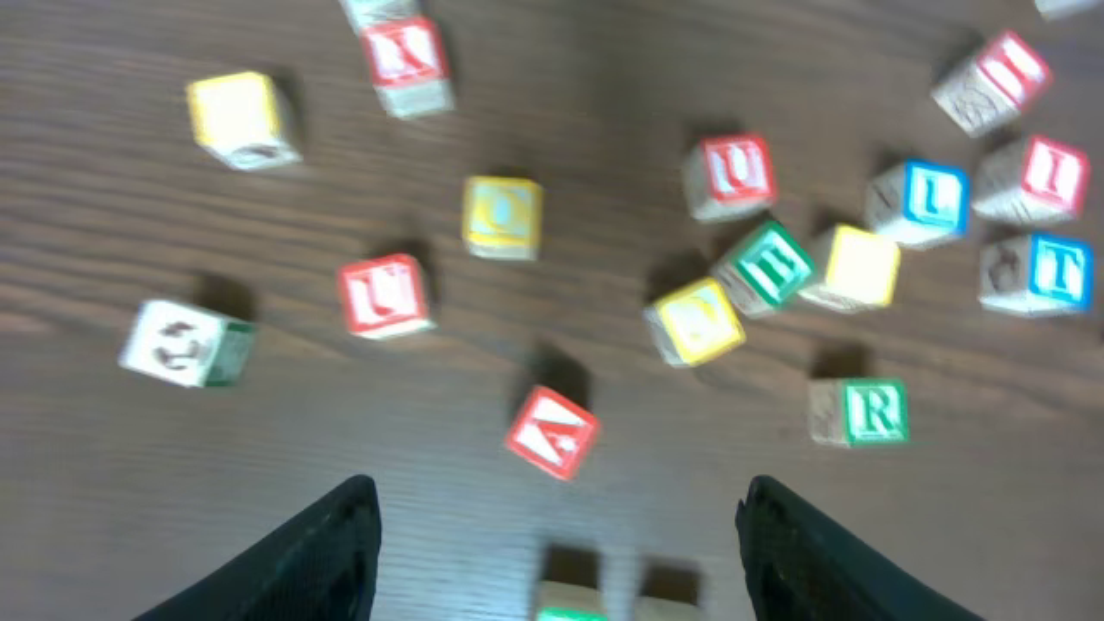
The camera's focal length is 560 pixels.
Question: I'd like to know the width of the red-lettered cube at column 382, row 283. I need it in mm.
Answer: 34 mm

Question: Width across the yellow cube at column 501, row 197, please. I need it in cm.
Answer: 3.3 cm

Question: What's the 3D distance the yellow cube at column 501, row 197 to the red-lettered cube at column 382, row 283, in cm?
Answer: 6.4 cm

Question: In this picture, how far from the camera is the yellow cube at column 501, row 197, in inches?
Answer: 9.8 in

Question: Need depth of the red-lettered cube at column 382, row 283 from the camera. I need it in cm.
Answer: 24.0 cm

